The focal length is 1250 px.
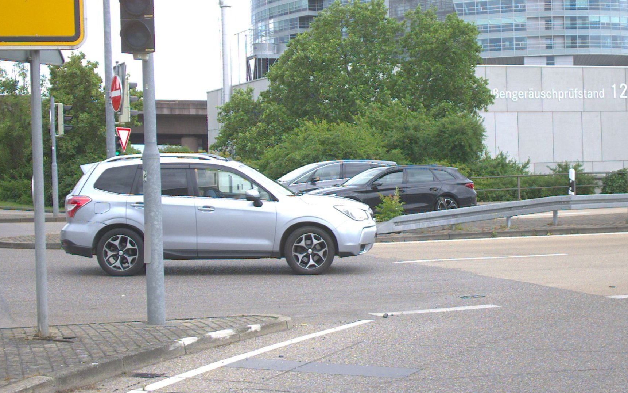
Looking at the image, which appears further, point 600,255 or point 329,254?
point 600,255

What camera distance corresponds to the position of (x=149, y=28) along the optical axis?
35.5ft

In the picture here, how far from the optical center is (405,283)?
16.3 meters

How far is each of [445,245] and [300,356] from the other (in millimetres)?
14014

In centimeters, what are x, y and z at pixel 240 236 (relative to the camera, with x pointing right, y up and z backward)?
(-102, -56, -1743)

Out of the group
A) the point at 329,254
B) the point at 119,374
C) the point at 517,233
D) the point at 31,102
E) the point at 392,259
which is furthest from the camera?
the point at 31,102

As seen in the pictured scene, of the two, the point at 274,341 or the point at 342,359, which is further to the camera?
the point at 274,341

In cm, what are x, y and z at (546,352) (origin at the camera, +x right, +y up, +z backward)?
(192, -128, -1036)

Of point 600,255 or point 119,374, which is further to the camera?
point 600,255

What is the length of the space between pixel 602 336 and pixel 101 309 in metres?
5.57

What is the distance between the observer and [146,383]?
8.73m

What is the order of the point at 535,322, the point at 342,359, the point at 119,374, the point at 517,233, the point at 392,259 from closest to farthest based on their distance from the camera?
the point at 119,374 < the point at 342,359 < the point at 535,322 < the point at 392,259 < the point at 517,233

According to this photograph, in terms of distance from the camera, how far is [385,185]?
31.0 metres

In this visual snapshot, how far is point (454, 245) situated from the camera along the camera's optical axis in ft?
77.3

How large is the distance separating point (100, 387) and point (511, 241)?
1672cm

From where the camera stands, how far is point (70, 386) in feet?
26.5

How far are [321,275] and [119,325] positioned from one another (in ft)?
19.9

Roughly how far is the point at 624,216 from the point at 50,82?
1551 inches

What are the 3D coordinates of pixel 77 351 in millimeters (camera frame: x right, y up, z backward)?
(-1801, -1171, -9539)

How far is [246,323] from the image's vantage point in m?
11.7

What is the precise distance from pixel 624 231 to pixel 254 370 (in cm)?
1866

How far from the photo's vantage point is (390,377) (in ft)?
30.0

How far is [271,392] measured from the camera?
8.35m
